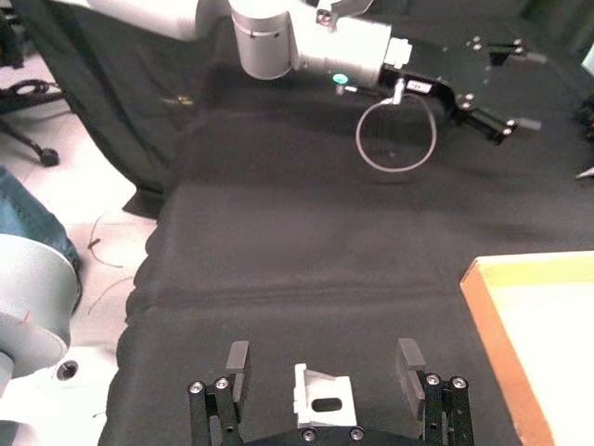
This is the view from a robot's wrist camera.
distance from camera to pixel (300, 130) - 45.1 centimeters
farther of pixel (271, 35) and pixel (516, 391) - Pixel (271, 35)
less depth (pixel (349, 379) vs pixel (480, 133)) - Pixel (349, 379)
